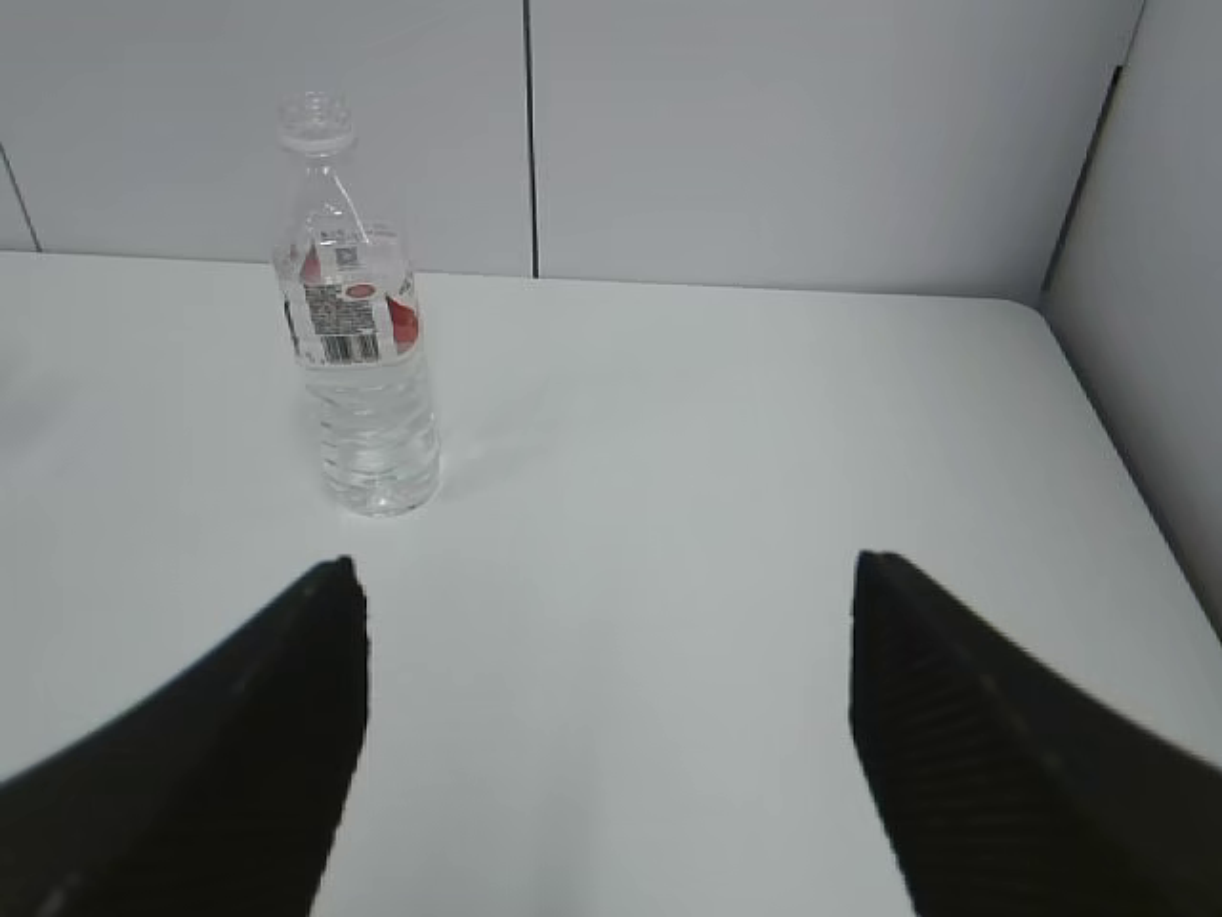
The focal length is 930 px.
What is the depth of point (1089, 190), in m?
0.666
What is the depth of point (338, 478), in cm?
50.0
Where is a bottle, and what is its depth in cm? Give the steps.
Location: (340, 262)
Opposite edges: (287, 317), (414, 289)
Span in the image = sqrt((414 - 287)^2 + (317 - 289)^2) = 130 px
Actual span: about 6.1 cm
Depth = focal length * actual span / span in the image = 930 * 6.1 / 130 = 43.6 cm
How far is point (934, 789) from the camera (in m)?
0.095
